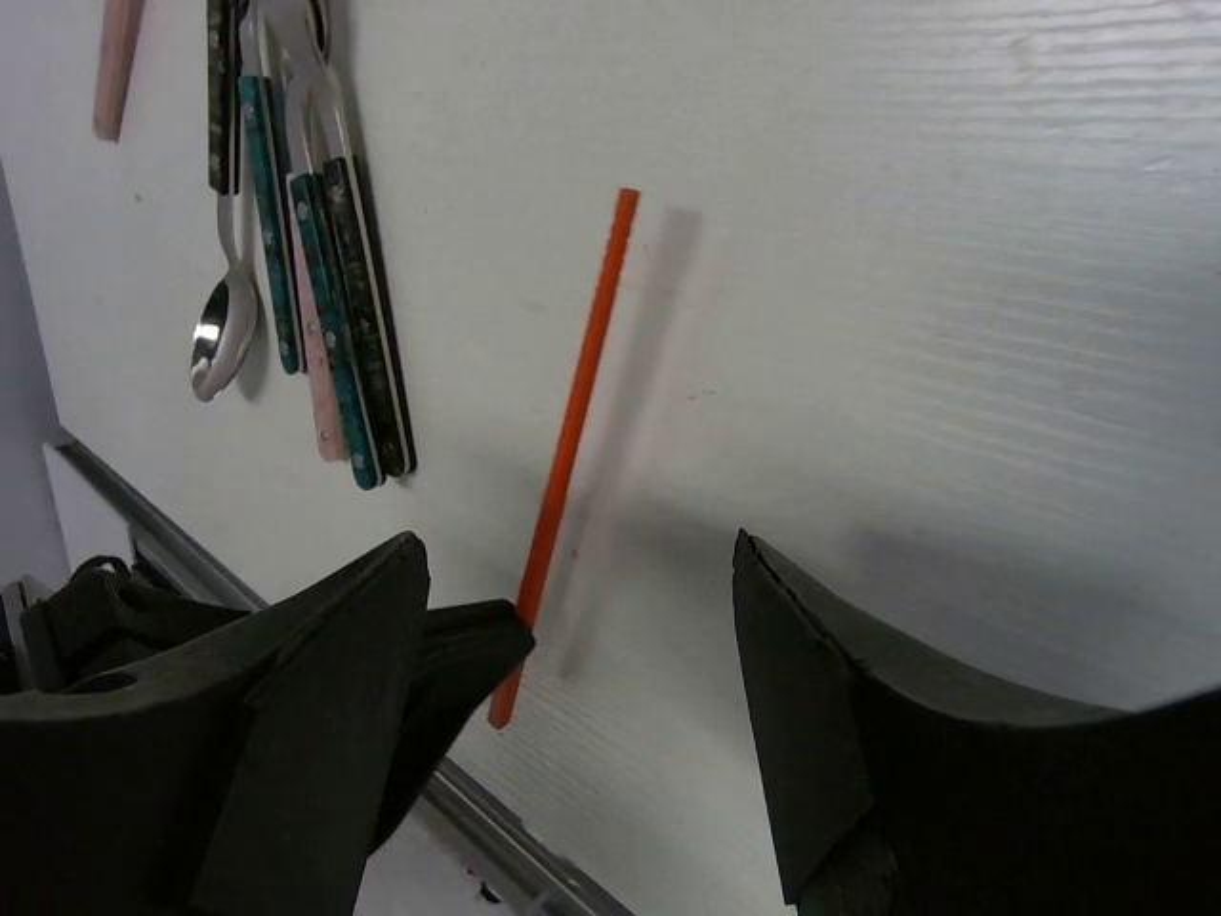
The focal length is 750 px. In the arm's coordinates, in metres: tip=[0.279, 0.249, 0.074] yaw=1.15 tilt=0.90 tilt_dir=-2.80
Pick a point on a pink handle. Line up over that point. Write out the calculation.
Pink handle: at (329, 434)
Where the gripper would land: (741, 484)
Offset right in the image ~ -0.192 m
Offset up in the image ~ -0.017 m (as if seen from straight overhead; perspective puts the point's pixel above the landing spot)
Image right, in the arm's axes = (cos(yaw), sin(yaw)) = (cos(1.15), sin(1.15)) = (0.408, 0.913)
Image up, in the arm's axes = (-sin(yaw), cos(yaw)) = (-0.913, 0.408)
Move = offset right * image right + offset up * image up = -0.192 * (0.408, 0.913) + (-0.017) * (-0.913, 0.408) = (-0.063, -0.182) m
Goal = tip + move = (0.279, 0.249) + (-0.063, -0.182) = (0.216, 0.067) m
Distance to move = sqrt((-0.063)**2 + (-0.182)**2) = 0.193 m
Already lined up (within 0.02 m)? 0.193 >= 0.02, so no
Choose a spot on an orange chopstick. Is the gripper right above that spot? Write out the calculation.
Orange chopstick: at (624, 210)
Where the gripper would land: (741, 484)
Offset right in the image ~ -0.034 m
Offset up in the image ~ 0.068 m
Image right, in the arm's axes = (cos(yaw), sin(yaw)) = (cos(1.15), sin(1.15)) = (0.408, 0.913)
Image up, in the arm's axes = (-sin(yaw), cos(yaw)) = (-0.913, 0.408)
Move = offset right * image right + offset up * image up = -0.034 * (0.408, 0.913) + 0.068 * (-0.913, 0.408) = (-0.076, -0.003) m
Goal = tip + move = (0.279, 0.249) + (-0.076, -0.003) = (0.203, 0.246) m
Distance to move = sqrt((-0.076)**2 + (-0.003)**2) = 0.076 m
Lined up (within 0.02 m)? 0.076 >= 0.02, so no
